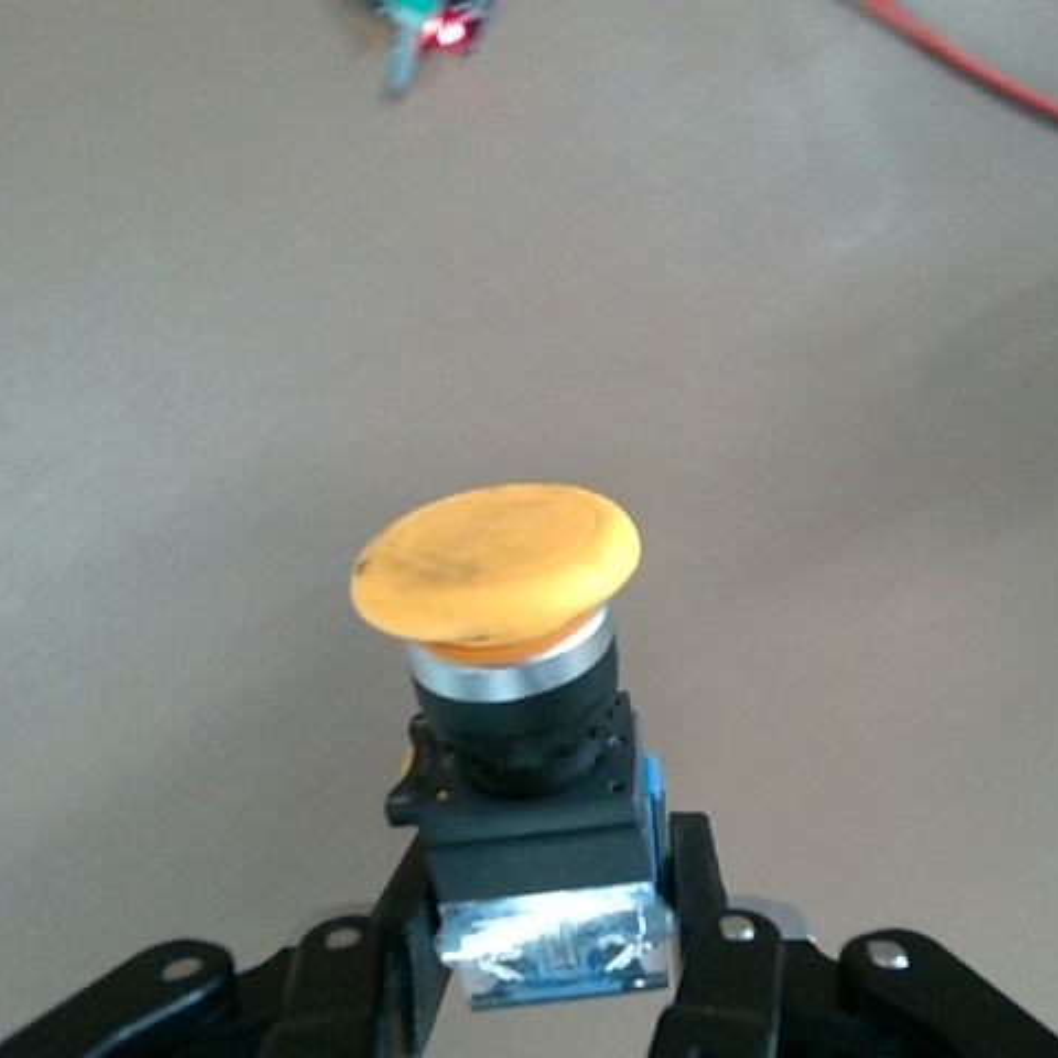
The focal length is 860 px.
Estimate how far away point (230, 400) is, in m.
0.25
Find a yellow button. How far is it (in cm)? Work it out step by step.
Pixel: (497, 567)
Edges: (356, 606), (638, 543)
Span in pixels = sqrt((638 - 356)^2 + (606 - 543)^2) = 289 px
Real span ≈ 3.7 cm
Distance = focal length * real span / span in pixels = 860 * 3.7 / 289 = 11.0 cm
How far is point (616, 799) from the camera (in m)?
0.12
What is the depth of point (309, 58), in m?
0.23
